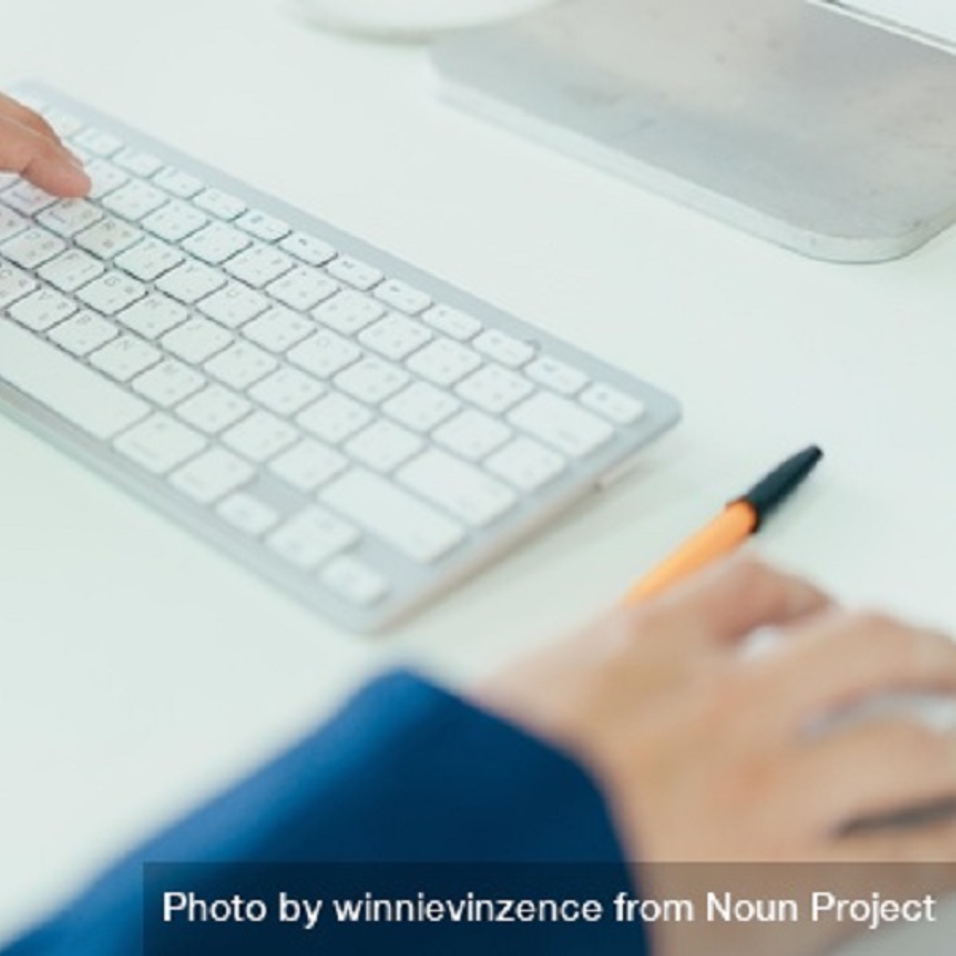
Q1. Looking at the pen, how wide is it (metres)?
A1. 0.010m

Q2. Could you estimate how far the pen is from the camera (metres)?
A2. 0.857m

